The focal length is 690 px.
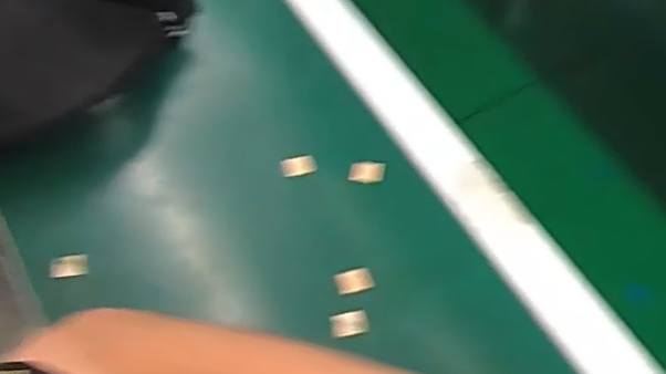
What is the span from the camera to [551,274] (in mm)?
502

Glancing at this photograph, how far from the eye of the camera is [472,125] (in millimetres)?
577

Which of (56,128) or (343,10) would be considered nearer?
(56,128)

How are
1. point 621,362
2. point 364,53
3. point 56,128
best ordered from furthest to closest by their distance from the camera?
1. point 364,53
2. point 56,128
3. point 621,362

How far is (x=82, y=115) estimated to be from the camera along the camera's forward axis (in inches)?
21.20

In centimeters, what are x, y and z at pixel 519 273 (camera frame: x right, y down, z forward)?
(13.5, 6.3, 50.2)

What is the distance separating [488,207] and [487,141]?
2.66 inches

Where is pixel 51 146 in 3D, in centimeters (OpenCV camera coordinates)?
(-21.3, -3.1, 52.2)

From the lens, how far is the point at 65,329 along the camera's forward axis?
1.286 feet

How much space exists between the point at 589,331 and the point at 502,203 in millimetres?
113

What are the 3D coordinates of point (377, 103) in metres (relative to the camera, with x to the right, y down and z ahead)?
(0.037, -0.068, 0.564)

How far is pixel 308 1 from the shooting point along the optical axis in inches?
24.25

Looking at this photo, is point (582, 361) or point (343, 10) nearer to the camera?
point (582, 361)

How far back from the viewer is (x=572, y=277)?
1.649ft

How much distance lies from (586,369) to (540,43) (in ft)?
2.216

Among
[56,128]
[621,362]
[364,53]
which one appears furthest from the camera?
[364,53]

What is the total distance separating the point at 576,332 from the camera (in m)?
0.479

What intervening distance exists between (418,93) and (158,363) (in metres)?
0.326

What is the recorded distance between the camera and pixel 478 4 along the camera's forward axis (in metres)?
1.169

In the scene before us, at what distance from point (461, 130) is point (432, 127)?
0.089ft

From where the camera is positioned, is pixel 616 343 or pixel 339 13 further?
pixel 339 13

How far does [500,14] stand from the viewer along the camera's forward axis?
1154 millimetres
